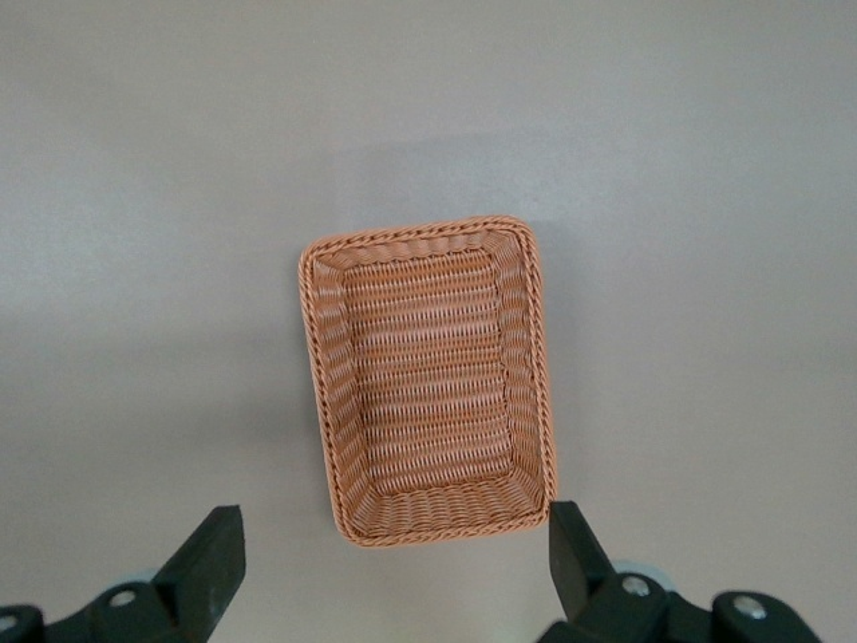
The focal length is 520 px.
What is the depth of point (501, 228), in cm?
52.4
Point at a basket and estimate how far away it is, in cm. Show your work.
Pixel: (423, 322)
Edges: (412, 226), (451, 537)
Size in pixels = sqrt((451 - 412)^2 + (537 - 226)^2) = 313 px
Actual size ≈ 33.8 cm
Distance = focal length * actual size / size in pixels = 520 * 33.8 / 313 = 56.2 cm
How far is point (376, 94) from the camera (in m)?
0.556
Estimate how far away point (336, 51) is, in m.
0.550
